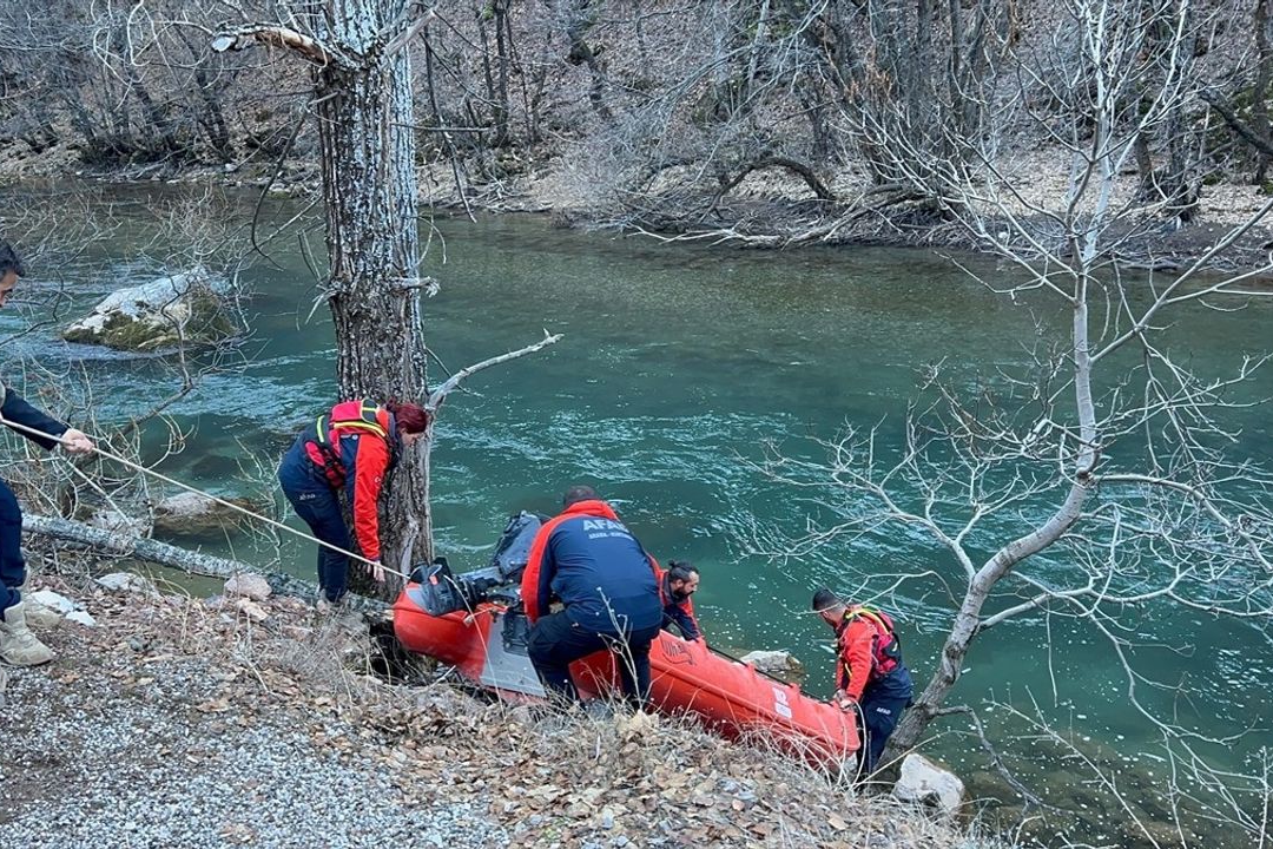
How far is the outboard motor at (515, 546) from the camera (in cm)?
552.5
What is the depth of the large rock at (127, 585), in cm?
587.9
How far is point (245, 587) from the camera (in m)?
6.172
